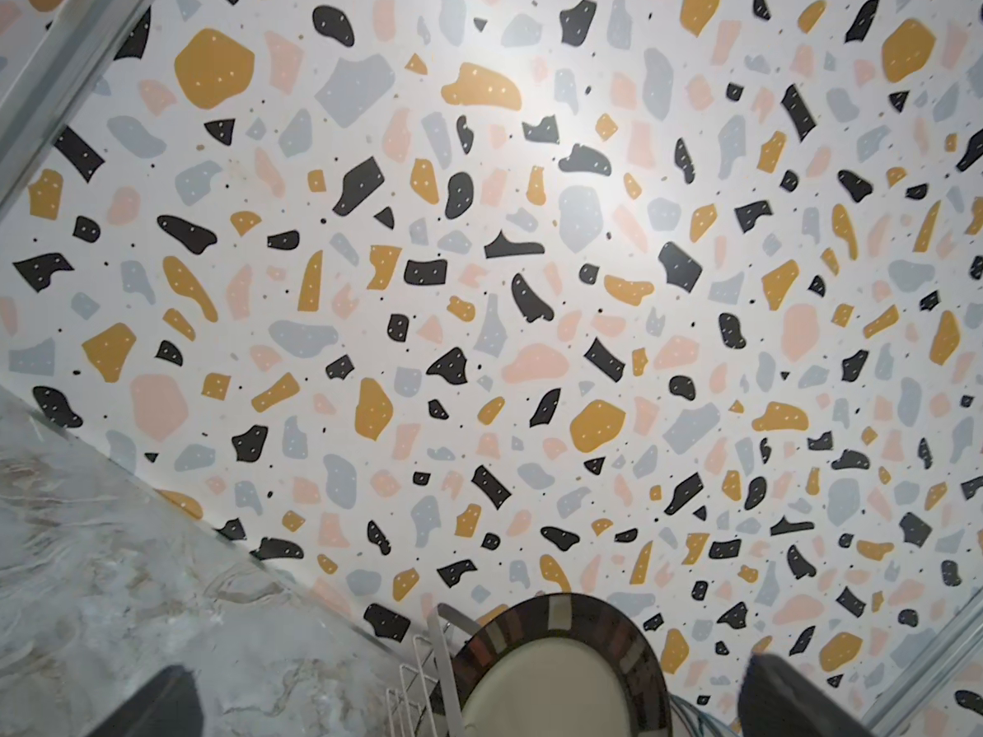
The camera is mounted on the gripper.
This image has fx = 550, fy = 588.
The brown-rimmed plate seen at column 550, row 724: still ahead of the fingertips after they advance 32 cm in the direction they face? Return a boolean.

False

